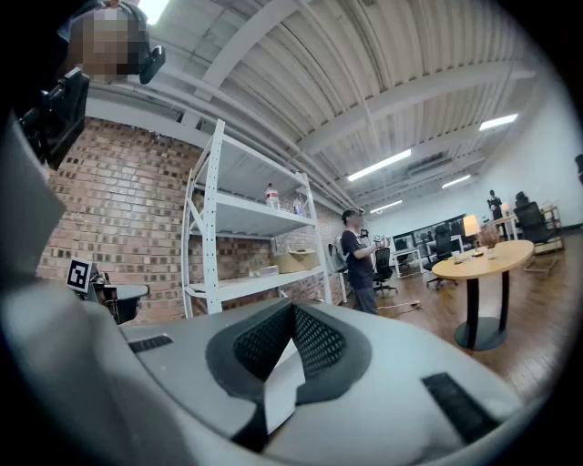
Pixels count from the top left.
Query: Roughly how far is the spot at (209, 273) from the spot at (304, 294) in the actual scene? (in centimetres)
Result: Roughly 163.9 cm
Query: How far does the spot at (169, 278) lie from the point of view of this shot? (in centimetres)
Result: Roughly 74.5 cm
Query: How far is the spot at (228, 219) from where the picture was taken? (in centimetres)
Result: Roughly 84.6 cm
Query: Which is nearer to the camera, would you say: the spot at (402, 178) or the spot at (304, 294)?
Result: The spot at (304, 294)
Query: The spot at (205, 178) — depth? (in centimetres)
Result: Roughly 100.5 cm
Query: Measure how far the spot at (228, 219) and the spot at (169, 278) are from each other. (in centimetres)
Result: Roughly 60.9 cm
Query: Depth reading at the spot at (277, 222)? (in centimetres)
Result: Roughly 102.7 cm
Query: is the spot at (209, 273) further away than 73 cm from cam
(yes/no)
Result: No
